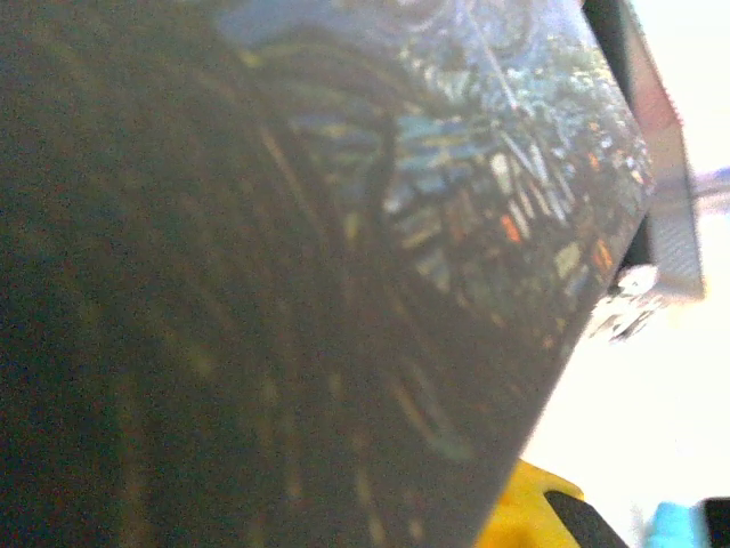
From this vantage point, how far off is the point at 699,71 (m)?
I'd estimate 0.487 m.
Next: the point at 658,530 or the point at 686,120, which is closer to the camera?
I'd say the point at 658,530.
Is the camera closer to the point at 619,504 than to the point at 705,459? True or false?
True
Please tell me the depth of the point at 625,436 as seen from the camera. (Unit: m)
The point at 625,436 sits about 0.415 m away.
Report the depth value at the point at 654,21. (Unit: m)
That's 0.439 m.
